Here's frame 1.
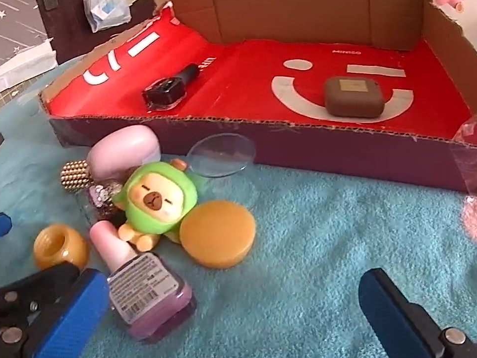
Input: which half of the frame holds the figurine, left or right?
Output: Left
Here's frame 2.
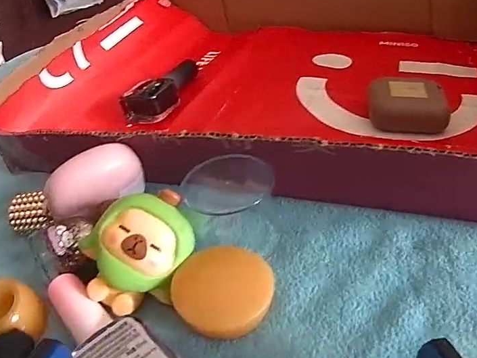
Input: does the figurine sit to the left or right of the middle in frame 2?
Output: Left
